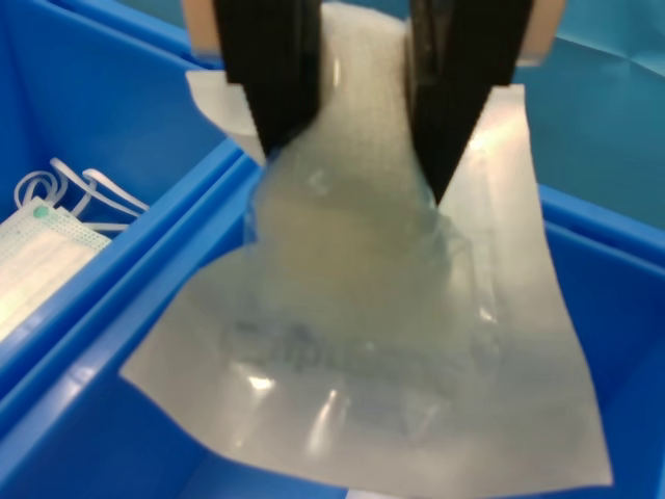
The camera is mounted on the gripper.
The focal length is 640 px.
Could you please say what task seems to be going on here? The gripper seems to be moving a packaged item into or out of a blue bin.
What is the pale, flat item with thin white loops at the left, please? A disposable face mask.
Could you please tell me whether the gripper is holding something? Yes, the gripper is holding a clear plastic packet.
Need to know if pixel (566,156) is further from the camera than the blue bin at (623,311). Yes.
